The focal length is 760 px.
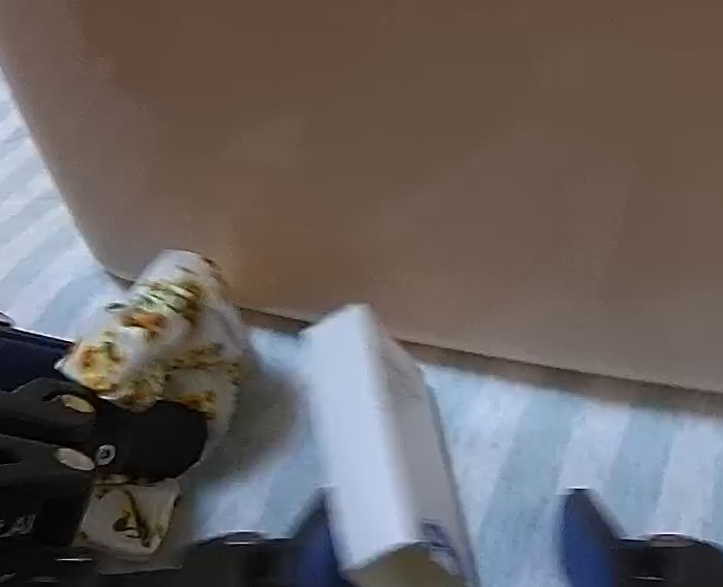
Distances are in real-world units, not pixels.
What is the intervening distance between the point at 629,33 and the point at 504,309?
0.240ft

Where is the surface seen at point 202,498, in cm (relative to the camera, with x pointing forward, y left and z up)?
(17.1, 3.7, -4.6)

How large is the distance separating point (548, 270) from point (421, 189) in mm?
30

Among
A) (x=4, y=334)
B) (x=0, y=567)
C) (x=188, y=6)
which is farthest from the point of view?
(x=4, y=334)

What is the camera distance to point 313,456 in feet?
0.58

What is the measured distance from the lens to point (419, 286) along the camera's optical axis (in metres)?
0.17

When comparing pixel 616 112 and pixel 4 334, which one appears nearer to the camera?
pixel 616 112

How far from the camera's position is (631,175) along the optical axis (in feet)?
0.41

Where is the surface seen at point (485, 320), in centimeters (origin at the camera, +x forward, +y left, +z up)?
(17.0, -2.7, -0.6)

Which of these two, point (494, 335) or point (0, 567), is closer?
point (0, 567)

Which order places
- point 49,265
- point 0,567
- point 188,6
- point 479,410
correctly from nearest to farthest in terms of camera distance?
point 0,567, point 188,6, point 479,410, point 49,265

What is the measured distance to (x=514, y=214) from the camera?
0.14 m

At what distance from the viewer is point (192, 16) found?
0.13 meters

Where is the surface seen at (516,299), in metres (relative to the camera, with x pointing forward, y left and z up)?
(0.160, -0.032, -0.001)

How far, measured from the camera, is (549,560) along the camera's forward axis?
0.493ft

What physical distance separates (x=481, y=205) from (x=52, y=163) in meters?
0.12

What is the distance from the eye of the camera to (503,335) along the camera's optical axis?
0.562ft

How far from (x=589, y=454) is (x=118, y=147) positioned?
0.421 feet

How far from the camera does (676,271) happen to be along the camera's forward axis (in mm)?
139

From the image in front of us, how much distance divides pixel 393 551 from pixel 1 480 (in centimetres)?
5.9

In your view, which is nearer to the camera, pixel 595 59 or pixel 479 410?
pixel 595 59

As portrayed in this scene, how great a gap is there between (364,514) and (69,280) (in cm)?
15.2

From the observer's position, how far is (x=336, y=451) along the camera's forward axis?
12.2 cm
